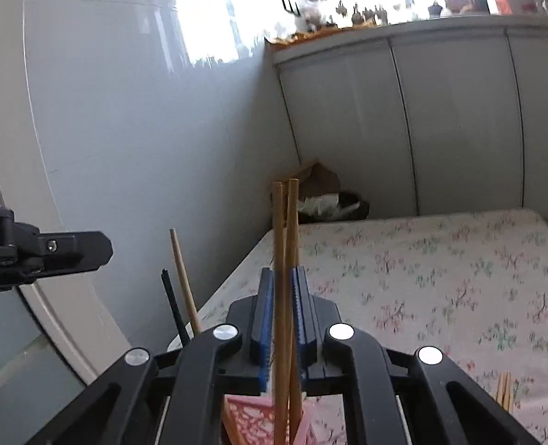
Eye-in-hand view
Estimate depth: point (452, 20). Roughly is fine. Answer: 56 cm or so.
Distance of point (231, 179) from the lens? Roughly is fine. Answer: 69 cm from the camera.
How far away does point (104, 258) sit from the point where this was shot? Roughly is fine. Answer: About 14 cm.
